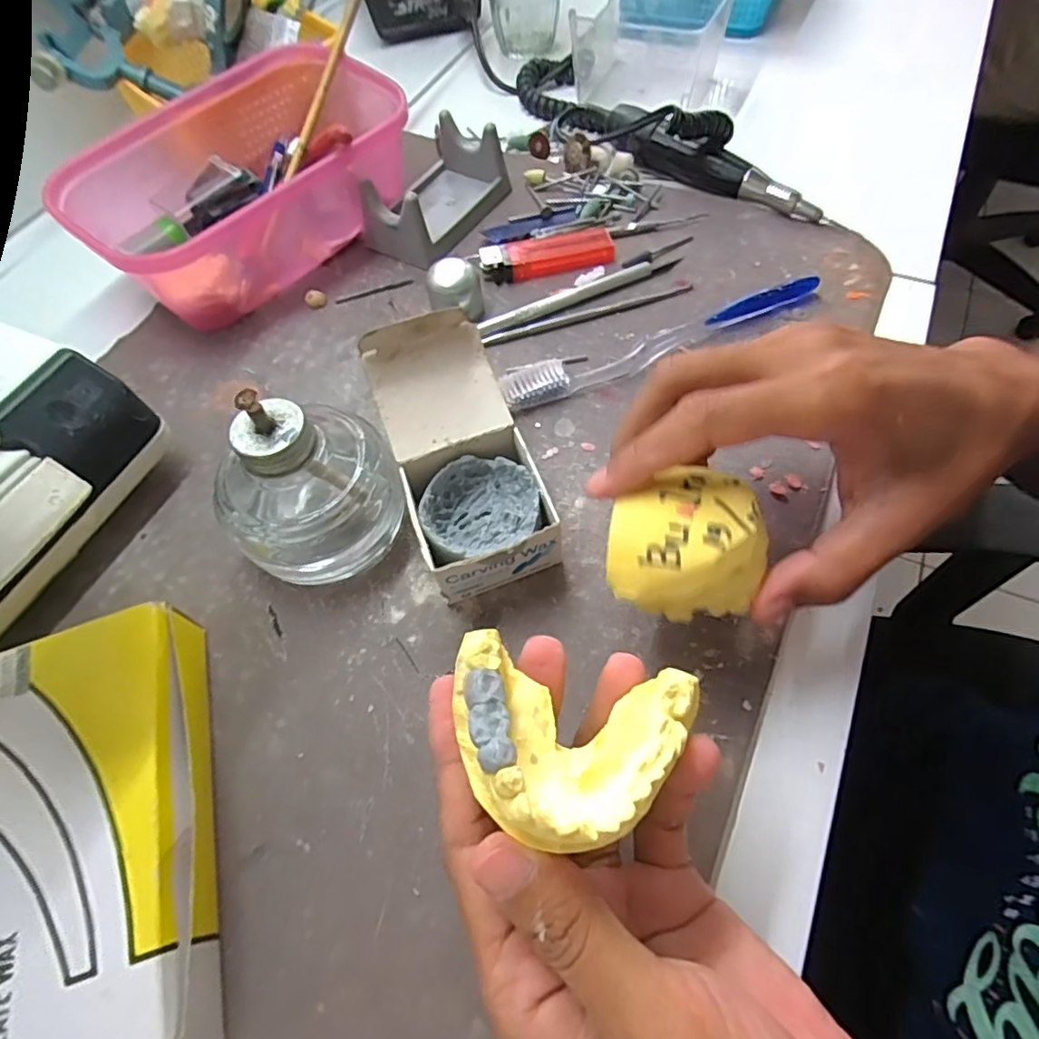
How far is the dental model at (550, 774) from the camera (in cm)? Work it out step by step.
Edges: (451, 710), (698, 710)
Actual span ≈ 6.4 cm
Apparent span = 698 - 451 = 247 px
Focal length ≈ 580 px
Depth = focal length × actual span / apparent span = 580 × 6.4 / 247 = 15.0 cm
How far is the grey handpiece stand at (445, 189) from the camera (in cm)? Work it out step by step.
Edges: (368, 247), (497, 132)
Actual span ≈ 11.0 cm
Apparent span = √((497 - 368)² + (247 - 132)²) = 173 px
Depth = focal length × actual span / apparent span = 580 × 11.0 / 173 = 36.9 cm
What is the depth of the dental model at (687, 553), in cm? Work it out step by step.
Edges: (606, 544), (769, 544)
Actual span ≈ 5.6 cm
Apparent span = 769 - 606 = 163 px
Depth = focal length × actual span / apparent span = 580 × 5.6 / 163 = 19.9 cm
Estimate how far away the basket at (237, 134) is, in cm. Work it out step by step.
Edges: (109, 265), (402, 89)
Actual span ≈ 21.2 cm
Apparent span = √((402 - 109)² + (265 - 89)²) = 342 px
Depth = focal length × actual span / apparent span = 580 × 21.2 / 342 = 36.0 cm
